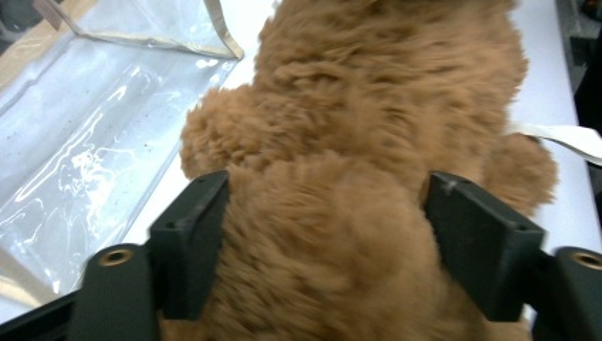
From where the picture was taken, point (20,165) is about 25.5 cm away.
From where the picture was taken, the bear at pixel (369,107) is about 12.0 cm away.
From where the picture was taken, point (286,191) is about 9.5 cm away.
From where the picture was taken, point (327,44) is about 12.1 cm away.
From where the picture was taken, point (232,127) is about 13.2 cm away.
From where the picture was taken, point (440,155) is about 11.1 cm away.
